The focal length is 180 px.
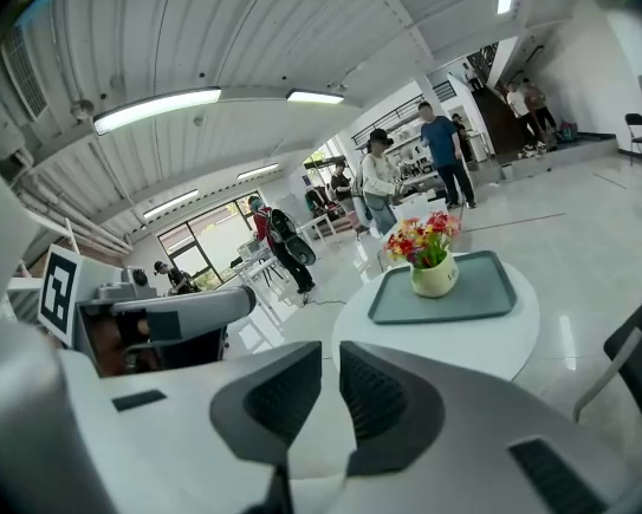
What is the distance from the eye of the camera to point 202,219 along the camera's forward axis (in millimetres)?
4427

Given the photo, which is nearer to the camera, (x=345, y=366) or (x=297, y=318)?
(x=345, y=366)

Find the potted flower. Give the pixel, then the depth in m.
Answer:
(428, 257), 0.366 m

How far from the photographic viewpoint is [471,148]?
3.252 meters

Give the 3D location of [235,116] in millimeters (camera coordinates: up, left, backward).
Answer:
(2097, 1301, -2122)

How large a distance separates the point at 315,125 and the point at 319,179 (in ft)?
5.108

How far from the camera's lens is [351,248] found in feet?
10.417

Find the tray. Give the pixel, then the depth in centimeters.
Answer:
[475, 292], 31.6 centimeters

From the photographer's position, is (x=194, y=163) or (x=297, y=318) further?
(x=194, y=163)

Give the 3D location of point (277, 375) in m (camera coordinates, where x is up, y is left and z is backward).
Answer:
(-0.050, 0.019, -0.067)

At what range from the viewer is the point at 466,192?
6.858ft

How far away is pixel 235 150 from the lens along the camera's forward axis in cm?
310.1

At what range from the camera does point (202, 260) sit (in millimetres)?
4431

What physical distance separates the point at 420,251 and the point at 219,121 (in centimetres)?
309.5

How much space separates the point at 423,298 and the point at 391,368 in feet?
1.319

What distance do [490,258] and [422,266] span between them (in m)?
0.218

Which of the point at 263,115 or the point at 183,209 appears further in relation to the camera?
the point at 183,209

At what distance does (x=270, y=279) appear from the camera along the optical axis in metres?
3.800

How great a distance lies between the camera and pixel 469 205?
213.6 cm
